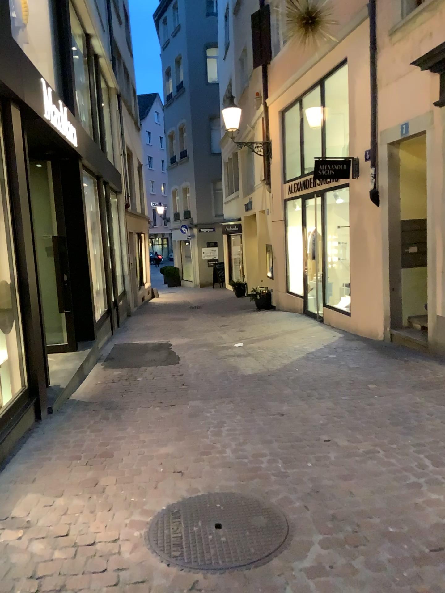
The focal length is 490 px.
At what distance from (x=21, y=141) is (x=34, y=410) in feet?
7.23

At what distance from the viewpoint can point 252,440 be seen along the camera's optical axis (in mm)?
3525

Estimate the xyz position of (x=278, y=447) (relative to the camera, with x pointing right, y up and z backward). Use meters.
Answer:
(0.39, -1.08, -3.37)

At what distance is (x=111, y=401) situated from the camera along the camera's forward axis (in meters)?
4.56

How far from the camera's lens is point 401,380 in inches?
193

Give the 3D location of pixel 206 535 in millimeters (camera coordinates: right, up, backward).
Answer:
(-73, -1168, -2332)

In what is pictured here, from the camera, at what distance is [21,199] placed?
3.98 m

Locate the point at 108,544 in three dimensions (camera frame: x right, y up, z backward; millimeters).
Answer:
(-524, -1185, -2281)

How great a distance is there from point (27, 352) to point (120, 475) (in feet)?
5.22

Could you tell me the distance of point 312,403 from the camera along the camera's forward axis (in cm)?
435

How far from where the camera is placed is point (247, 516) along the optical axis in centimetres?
247

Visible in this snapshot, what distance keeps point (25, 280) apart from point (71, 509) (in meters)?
2.07

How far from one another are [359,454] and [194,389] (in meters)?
2.12

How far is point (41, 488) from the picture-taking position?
9.36ft

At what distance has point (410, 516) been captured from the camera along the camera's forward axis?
244cm

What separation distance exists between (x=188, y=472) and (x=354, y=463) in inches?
41.0

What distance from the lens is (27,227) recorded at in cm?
410

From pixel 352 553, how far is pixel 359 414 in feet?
6.29
